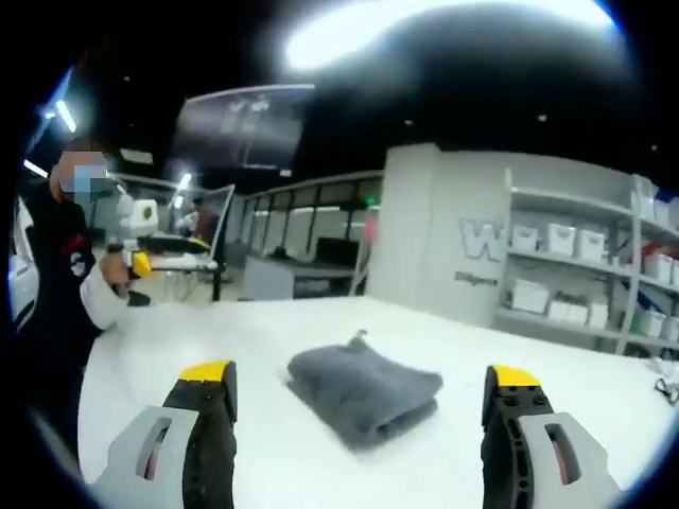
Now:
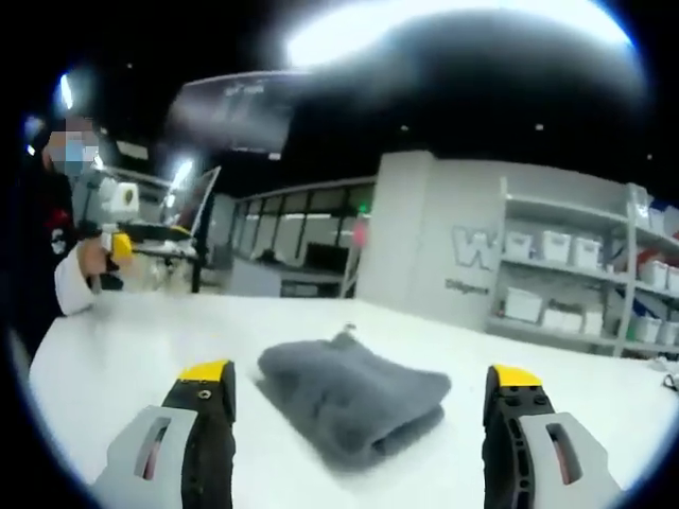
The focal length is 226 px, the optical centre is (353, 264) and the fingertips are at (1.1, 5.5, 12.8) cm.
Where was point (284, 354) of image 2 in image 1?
[309, 360]
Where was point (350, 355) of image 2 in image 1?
[363, 358]
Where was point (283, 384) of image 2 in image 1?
[312, 385]
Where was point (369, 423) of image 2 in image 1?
[376, 412]
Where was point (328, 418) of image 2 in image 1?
[347, 409]
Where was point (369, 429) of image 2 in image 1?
[375, 417]
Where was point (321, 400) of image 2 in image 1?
[342, 396]
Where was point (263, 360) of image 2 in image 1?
[292, 365]
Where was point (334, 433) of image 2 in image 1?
[352, 420]
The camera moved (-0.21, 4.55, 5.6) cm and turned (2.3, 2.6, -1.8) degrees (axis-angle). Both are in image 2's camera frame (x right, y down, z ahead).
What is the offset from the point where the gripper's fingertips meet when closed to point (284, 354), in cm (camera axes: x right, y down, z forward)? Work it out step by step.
Match in image 1: (309, 360)
Lens distortion: too large to triangulate
Depth by eye: about 24.2 cm
Right of the camera: about -8.1 cm
Down from the camera: about 10.7 cm
Offset = (right, down, depth) - fingertips = (-8.1, 10.7, 24.2) - (1.1, 5.5, 12.8) = (-9.2, 5.2, 11.4) cm
Would closing now pinch that exact spot? no
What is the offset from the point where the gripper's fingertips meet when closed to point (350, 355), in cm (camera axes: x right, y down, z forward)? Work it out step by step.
Match in image 1: (363, 358)
Lens distortion: too large to triangulate
Depth by eye: about 26.1 cm
Right of the camera: about -0.4 cm
Down from the camera: about 11.2 cm
Offset = (right, down, depth) - fingertips = (-0.4, 11.2, 26.1) - (1.1, 5.5, 12.8) = (-1.5, 5.7, 13.3) cm
Would closing now pinch that exact spot? no
